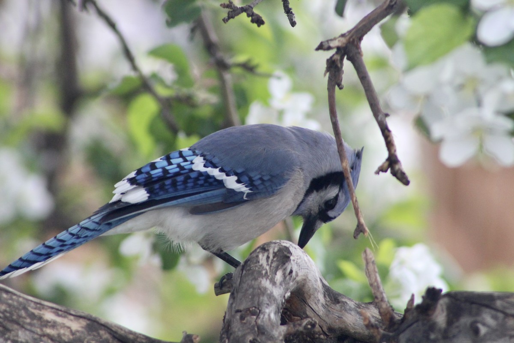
Prompt: I'm wondering how far the green leaf at (x=436, y=33) is from the thin bare twig at (x=333, y=111). Give it in inches.
Response: 3.1 inches

Prompt: Measure the straight-line distance from the spot at pixel (x=443, y=119) to the spot at pixel (x=289, y=156). Give it in inches.
Response: 7.2 inches

Prompt: Which of these two is further from the camera: the green leaf at (x=436, y=33), the spot at pixel (x=226, y=92)?
Response: the spot at pixel (x=226, y=92)

Prompt: What distance separates the thin bare twig at (x=333, y=111) from the camera? Give it in inches.
Response: 20.7 inches

Prompt: Compute the depth of the spot at pixel (x=289, y=156) in camera coordinates. Give it in inches.
Response: 27.8 inches

Prompt: The spot at pixel (x=443, y=119) closer than 12 inches to the lens? True or false?
Response: false

Prompt: How far from the camera would you say the spot at pixel (x=447, y=87) is? Give it in inches.
Response: 21.0 inches

